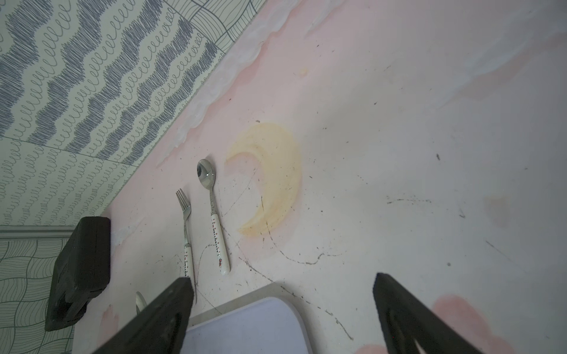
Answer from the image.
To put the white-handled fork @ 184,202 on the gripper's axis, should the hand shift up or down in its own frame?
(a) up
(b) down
b
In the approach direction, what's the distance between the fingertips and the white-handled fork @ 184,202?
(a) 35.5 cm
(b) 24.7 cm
b
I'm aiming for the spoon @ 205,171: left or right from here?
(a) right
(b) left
b
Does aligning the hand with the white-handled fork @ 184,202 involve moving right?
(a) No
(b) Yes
a
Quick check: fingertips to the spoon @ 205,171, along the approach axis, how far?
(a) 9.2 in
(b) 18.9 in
a
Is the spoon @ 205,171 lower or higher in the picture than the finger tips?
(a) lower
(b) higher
b
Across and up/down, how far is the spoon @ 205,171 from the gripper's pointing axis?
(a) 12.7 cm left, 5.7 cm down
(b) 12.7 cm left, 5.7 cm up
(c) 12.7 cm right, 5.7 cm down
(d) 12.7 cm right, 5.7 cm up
a
